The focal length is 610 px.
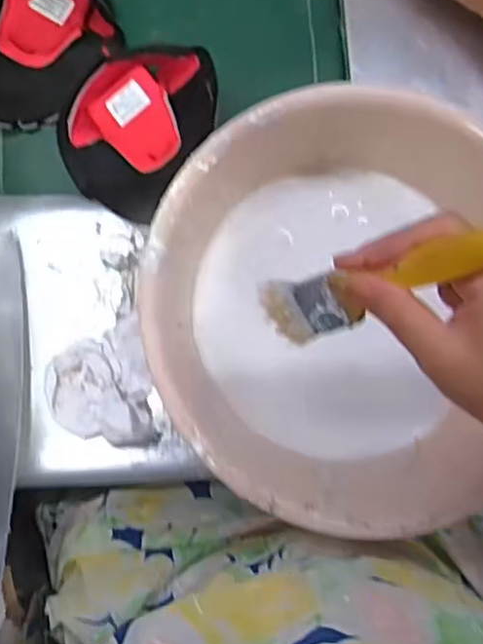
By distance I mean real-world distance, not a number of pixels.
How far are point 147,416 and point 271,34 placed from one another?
0.40 m

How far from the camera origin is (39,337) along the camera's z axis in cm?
54.1

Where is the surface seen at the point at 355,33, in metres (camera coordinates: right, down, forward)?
(0.115, -0.292, 0.595)

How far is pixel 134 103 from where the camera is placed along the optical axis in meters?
0.53

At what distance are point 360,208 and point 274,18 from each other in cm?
23.5

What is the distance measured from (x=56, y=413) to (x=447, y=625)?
343mm

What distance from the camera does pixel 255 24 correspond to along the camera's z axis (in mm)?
601

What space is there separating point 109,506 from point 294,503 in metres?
0.21

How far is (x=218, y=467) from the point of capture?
41.2 cm

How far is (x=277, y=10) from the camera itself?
600 millimetres

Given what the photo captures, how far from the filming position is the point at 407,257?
30.6 cm

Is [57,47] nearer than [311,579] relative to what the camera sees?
No

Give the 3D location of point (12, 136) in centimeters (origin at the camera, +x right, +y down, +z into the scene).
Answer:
(-22.0, -17.9, 56.6)

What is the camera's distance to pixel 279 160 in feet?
1.61

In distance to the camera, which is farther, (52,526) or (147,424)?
(52,526)

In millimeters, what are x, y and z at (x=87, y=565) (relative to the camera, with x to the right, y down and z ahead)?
(-125, 194, 507)

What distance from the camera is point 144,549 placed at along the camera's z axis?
1.706 ft

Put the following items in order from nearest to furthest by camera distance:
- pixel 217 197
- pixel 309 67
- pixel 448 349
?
pixel 448 349 → pixel 217 197 → pixel 309 67

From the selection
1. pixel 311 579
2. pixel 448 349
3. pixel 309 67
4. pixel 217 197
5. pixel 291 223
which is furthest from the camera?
pixel 309 67

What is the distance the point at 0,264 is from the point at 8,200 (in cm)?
7.3

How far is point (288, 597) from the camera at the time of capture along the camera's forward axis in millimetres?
324

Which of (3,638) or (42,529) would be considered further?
(42,529)

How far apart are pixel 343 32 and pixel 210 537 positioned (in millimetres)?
481
